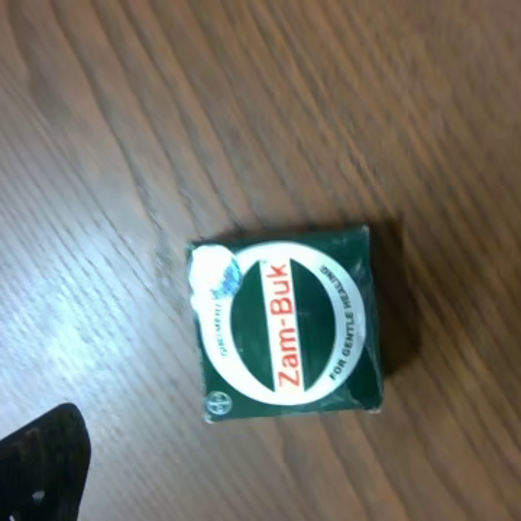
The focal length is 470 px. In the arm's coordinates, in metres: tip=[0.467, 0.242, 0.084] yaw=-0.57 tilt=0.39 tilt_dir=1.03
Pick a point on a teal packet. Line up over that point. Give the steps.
Teal packet: at (281, 291)
Going straight down, the gripper lands at: (313, 356)
Offset right in the image ≈ -0.011 m
Offset up in the image ≈ 0.020 m
Image right, in the arm's axes = (cos(yaw), sin(yaw)) = (cos(-0.57), sin(-0.57)) = (0.842, -0.540)
Image up, in the arm's axes = (-sin(yaw), cos(yaw)) = (0.540, 0.842)
Move = offset right × image right + offset up × image up = -0.011 × (0.842, -0.540) + 0.020 × (0.540, 0.842) = (0.002, 0.023) m
Target = tip + move = (0.467, 0.242) + (0.002, 0.023) = (0.469, 0.265) m
Length of the move = √(0.002² + 0.023²) = 0.023 m
Already lined up (within 0.02 m)? 0.023 ≥ 0.02, so no
